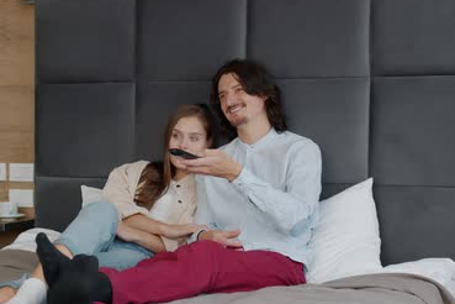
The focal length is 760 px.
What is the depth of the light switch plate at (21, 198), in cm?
360.2
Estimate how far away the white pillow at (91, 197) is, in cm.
309.3
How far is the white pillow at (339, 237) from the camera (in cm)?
257.4
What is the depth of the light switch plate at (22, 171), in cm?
360.4
